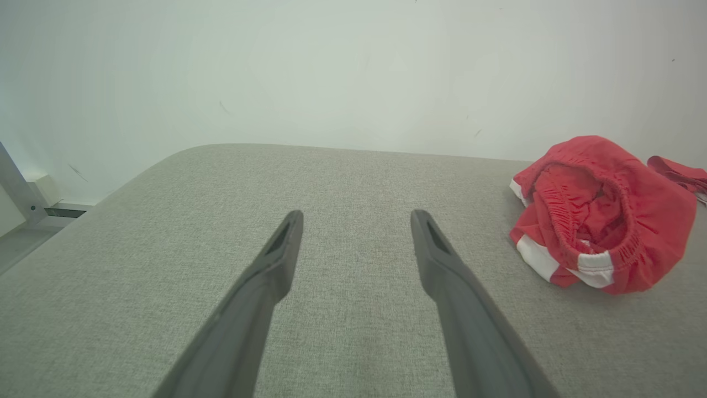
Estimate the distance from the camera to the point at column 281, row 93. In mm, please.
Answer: 586 mm.
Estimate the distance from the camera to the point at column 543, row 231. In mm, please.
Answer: 231 mm.
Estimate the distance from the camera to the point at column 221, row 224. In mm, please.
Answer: 273 mm.
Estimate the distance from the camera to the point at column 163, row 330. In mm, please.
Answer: 187 mm.
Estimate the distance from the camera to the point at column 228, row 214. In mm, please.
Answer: 287 mm.
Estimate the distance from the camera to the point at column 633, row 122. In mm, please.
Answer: 580 mm.
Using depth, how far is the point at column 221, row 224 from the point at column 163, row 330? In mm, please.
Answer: 112 mm.
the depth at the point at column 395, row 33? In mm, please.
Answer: 520 mm.
